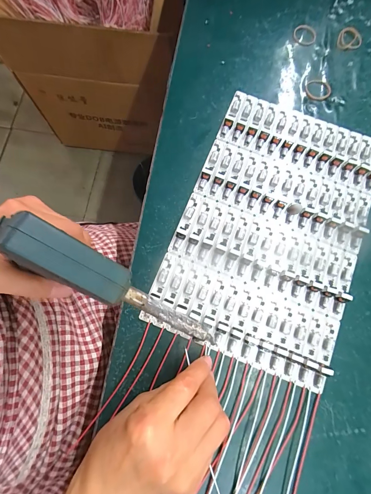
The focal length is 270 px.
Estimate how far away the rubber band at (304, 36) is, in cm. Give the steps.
Endpoints: (292, 35), (316, 35)
True size ~ 3.2 cm
Size in pixels = 316 - 292 = 24 px
Distance = focal length * true size / size in pixels = 270 * 3.2 / 24 = 36.0 cm
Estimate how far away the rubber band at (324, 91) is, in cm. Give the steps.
Endpoints: (304, 90), (331, 90)
True size ~ 3.4 cm
Size in pixels = 331 - 304 = 27 px
Distance = focal length * true size / size in pixels = 270 * 3.4 / 27 = 34.0 cm
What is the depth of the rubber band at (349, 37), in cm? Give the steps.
Endpoints: (337, 39), (362, 39)
True size ~ 3.4 cm
Size in pixels = 362 - 337 = 25 px
Distance = focal length * true size / size in pixels = 270 * 3.4 / 25 = 36.7 cm
